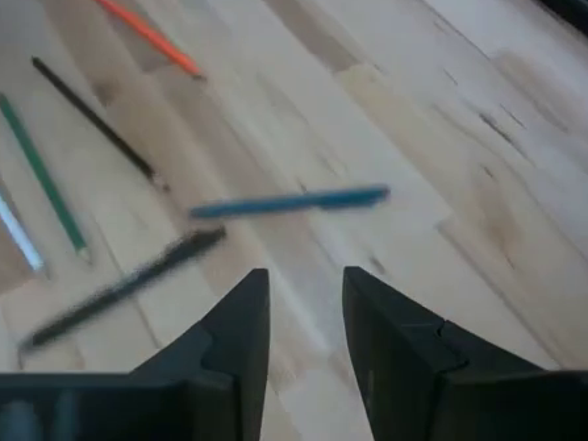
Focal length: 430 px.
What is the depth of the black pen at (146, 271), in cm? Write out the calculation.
Real span ≈ 14.7 cm
Opposite edges: (18, 348), (222, 227)
Apparent span = √((222 - 18)² + (348 - 227)²) = 237 px
Depth = focal length × real span / apparent span = 430 × 14.7 / 237 = 26.7 cm
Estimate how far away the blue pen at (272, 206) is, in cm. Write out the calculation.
Real span ≈ 14.4 cm
Opposite edges: (189, 215), (388, 194)
Apparent span = √((388 - 189)² + (215 - 194)²) = 200 px
Depth = focal length × real span / apparent span = 430 × 14.4 / 200 = 31.0 cm
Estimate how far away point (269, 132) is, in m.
0.334
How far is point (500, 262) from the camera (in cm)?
29.1
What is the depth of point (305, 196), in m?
0.308
